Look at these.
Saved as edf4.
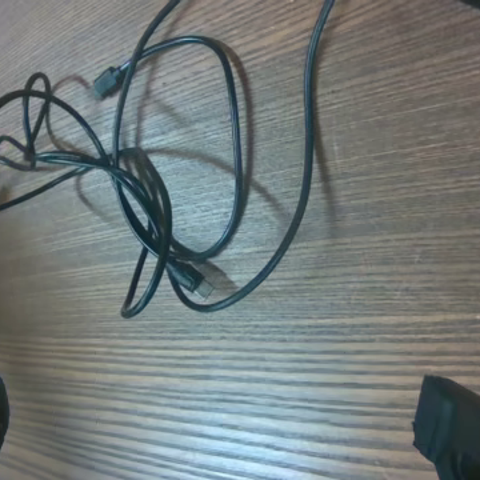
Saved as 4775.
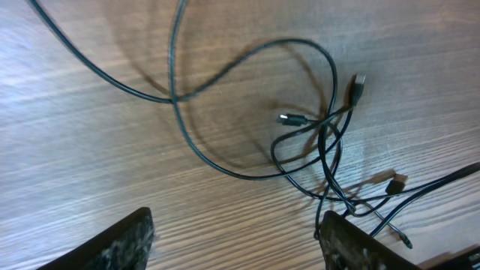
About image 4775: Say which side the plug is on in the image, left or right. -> Right.
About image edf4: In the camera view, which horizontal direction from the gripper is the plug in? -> Left.
